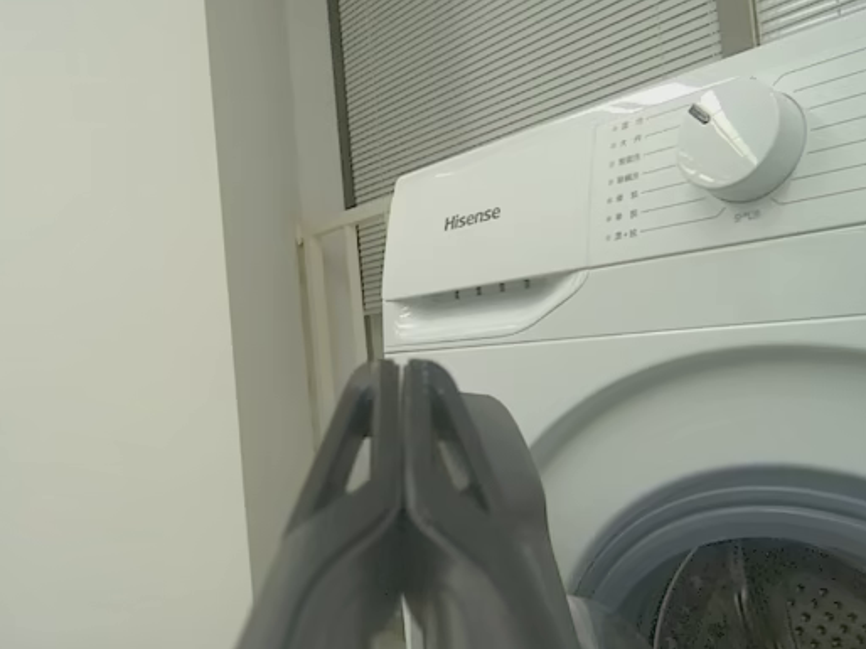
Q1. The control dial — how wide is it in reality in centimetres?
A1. Looks like 4.6 centimetres.

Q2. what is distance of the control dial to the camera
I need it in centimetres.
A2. About 37.6 centimetres.

